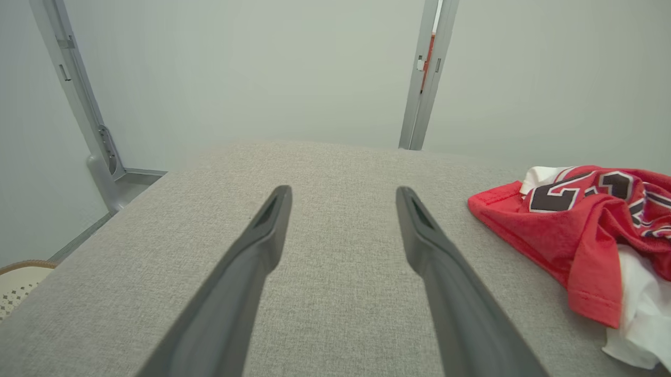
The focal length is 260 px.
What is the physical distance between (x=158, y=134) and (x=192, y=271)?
2.650 ft

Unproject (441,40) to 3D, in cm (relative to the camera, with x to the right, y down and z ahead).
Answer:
(26.4, -37.3, 63.1)

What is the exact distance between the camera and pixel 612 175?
0.229 metres

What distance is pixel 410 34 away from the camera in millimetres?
637

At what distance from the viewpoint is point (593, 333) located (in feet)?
0.657

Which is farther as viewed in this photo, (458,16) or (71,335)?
(458,16)

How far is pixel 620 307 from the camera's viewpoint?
183 millimetres

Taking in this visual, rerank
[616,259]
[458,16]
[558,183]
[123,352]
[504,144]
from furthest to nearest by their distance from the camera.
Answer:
[504,144] → [458,16] → [558,183] → [616,259] → [123,352]

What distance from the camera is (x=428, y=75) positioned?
0.681 metres

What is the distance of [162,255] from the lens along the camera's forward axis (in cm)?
25.1

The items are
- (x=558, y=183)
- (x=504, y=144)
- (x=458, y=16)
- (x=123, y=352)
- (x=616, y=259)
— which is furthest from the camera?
(x=504, y=144)

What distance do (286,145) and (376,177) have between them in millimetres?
192

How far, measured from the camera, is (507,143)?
2.464 ft

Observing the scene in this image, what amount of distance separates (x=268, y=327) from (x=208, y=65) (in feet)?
2.490

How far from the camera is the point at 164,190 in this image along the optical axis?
35.6 cm

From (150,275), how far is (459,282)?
0.266 metres

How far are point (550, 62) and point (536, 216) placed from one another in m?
0.632

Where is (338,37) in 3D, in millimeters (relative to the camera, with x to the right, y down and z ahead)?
(7, -392, 655)

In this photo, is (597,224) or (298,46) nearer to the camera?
(597,224)

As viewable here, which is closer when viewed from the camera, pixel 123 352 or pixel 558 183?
pixel 123 352

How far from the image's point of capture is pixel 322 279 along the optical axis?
23.3cm

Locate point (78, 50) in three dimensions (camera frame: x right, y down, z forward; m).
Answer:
(-0.763, -0.410, 0.714)

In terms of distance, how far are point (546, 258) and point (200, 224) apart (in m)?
0.349
